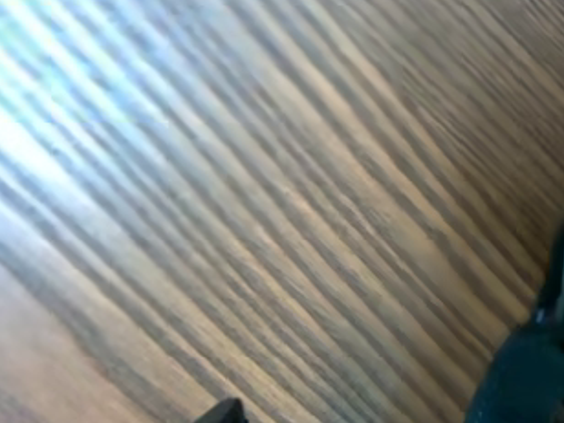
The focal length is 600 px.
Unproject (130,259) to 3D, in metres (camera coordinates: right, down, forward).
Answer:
(-0.040, 0.013, 0.172)

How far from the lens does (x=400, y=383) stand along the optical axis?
17.2cm

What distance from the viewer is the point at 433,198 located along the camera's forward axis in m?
0.148

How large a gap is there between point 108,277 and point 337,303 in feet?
0.208

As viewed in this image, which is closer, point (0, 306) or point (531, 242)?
point (531, 242)

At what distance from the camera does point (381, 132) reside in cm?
14.5

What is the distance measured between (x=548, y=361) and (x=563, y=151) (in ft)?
0.188

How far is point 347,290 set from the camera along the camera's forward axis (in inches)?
6.43

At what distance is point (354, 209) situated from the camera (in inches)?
6.06

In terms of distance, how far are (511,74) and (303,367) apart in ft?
0.330

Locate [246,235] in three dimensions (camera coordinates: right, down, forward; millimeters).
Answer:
(-9, 6, 163)

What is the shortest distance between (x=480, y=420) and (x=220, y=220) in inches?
3.77

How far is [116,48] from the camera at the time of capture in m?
0.151

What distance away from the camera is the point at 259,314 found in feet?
0.563

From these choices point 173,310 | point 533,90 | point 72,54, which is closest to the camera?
point 533,90

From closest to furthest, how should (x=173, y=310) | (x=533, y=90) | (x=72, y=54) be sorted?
(x=533, y=90), (x=72, y=54), (x=173, y=310)

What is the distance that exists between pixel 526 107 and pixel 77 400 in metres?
0.157

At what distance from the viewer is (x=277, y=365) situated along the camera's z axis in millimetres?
177

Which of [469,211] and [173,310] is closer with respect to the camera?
[469,211]

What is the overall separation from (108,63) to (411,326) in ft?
0.336

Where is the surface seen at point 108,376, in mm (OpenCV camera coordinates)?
(-50, 49, 190)

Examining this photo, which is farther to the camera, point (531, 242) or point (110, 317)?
point (110, 317)

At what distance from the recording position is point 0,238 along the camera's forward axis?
178mm
